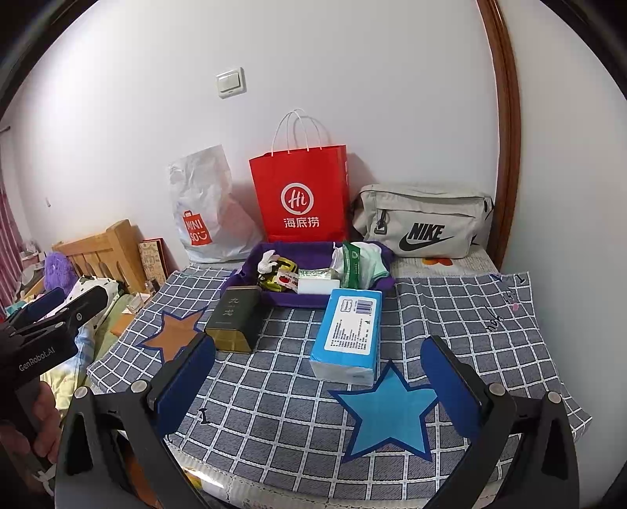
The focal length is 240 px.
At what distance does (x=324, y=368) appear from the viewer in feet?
1.03

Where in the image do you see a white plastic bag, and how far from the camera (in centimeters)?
(204, 208), 54.7 centimeters

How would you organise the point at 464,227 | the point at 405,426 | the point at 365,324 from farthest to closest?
1. the point at 464,227
2. the point at 365,324
3. the point at 405,426

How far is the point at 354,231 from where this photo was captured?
26.50 inches

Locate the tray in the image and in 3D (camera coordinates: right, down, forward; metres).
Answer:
(294, 300), at (-0.047, 0.065, 0.464)

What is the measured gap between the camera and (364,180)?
0.65m

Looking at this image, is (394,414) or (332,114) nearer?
(394,414)

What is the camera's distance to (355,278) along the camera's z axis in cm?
48.2

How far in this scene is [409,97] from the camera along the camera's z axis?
49.9 centimetres

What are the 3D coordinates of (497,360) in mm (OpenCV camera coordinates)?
(296, 156, 297)

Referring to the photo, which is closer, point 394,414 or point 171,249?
point 394,414

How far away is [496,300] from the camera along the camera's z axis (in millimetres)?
411

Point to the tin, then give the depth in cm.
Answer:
(235,319), 38.2 cm

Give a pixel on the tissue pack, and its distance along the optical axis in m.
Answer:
(351, 333), 0.339 m

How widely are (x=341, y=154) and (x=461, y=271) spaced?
1.354 feet

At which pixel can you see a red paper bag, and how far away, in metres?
(302,196), 0.582 metres

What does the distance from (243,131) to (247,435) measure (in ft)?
2.41

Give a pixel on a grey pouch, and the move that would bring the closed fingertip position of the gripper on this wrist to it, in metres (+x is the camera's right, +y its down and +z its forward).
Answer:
(423, 223), offset (0.253, -0.140, 0.410)

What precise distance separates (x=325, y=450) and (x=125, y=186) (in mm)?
1160

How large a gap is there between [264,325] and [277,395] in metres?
0.15

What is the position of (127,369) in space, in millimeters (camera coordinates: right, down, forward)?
(-392, 211, 344)

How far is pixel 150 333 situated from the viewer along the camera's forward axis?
0.43 m

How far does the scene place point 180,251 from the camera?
0.91m
